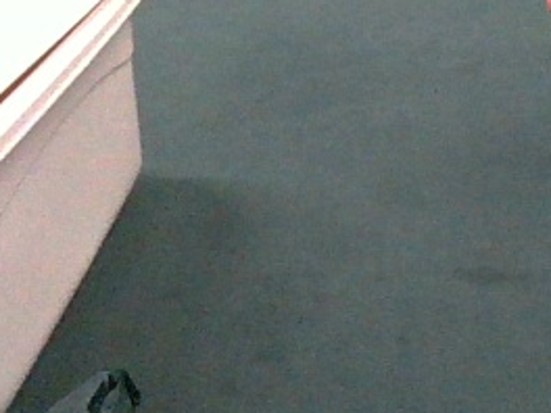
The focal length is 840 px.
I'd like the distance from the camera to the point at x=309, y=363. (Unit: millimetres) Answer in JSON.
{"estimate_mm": 423}
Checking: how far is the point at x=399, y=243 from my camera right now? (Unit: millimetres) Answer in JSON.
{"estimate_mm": 508}
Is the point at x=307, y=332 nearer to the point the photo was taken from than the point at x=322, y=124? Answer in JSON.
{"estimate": true}
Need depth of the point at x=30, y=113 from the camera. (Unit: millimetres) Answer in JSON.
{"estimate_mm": 361}
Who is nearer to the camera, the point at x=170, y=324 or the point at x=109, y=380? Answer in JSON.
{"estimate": "point at x=109, y=380"}
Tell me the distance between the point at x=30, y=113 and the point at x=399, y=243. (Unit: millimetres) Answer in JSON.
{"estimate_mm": 237}
